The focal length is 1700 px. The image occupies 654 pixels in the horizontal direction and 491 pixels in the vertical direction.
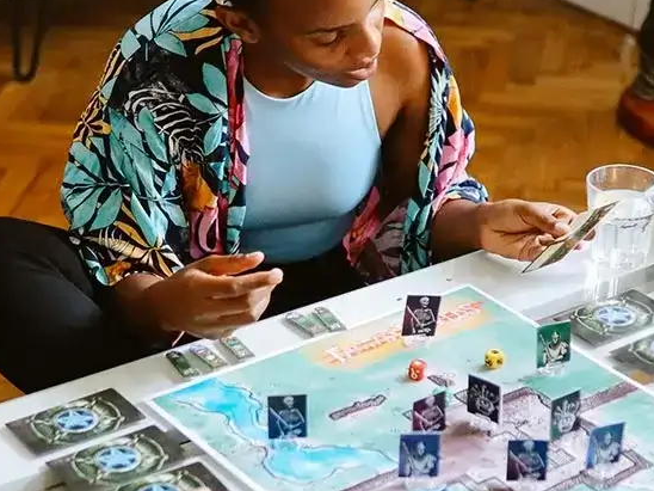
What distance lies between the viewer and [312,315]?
170 centimetres

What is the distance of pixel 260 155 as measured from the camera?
1.97m

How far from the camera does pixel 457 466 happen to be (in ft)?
4.75

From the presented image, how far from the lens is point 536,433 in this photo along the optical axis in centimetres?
150

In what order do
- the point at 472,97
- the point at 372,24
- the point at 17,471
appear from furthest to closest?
1. the point at 472,97
2. the point at 372,24
3. the point at 17,471

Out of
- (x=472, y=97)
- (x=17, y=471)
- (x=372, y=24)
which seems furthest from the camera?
(x=472, y=97)

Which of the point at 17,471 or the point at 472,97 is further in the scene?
the point at 472,97

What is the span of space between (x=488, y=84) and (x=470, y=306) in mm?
1944

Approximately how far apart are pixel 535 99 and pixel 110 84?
1752mm

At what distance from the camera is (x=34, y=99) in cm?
352

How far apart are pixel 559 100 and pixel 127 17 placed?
1055mm

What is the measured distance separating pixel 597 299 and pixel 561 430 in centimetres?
29

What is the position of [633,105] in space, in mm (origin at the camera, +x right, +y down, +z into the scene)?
(615, -281, 3396)

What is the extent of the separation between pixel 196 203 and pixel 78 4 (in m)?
2.18

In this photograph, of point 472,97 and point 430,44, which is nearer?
point 430,44

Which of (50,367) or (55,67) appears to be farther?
(55,67)

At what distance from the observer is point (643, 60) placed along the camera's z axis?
3394mm

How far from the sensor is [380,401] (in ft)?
5.08

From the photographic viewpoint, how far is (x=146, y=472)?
144 cm

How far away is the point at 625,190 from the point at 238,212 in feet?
1.46

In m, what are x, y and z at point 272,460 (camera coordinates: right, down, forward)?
(-0.05, 0.18, 1.46)

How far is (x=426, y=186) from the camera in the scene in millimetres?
2012

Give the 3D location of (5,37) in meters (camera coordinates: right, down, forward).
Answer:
(-0.71, -0.46, 3.83)
